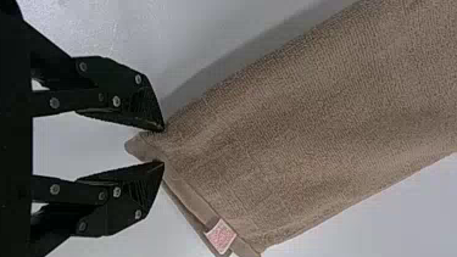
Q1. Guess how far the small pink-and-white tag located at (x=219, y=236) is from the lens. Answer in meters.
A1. I'd say 0.251m.

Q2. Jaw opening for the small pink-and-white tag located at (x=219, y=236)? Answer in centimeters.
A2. About 2.3cm across.

